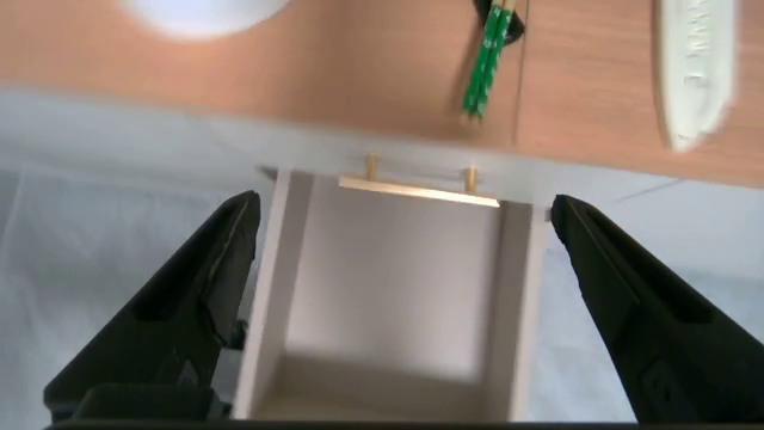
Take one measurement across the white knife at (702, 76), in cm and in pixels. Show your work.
Real size ≈ 4.8 cm
Edges: (654, 76), (734, 76)
Size in pixels = 734 − 654 = 80 px
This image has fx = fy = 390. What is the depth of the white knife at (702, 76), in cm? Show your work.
Depth = focal length × real size ÷ size in pixels = 390 × 4.8 ÷ 80 = 23.4 cm
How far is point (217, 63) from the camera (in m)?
0.24
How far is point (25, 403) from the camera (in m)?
0.99
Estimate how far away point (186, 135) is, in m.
0.32
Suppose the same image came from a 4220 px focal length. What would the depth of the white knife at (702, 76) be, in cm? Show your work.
Depth = focal length × real size ÷ size in pixels = 4220 × 4.8 ÷ 80 = 253.2 cm
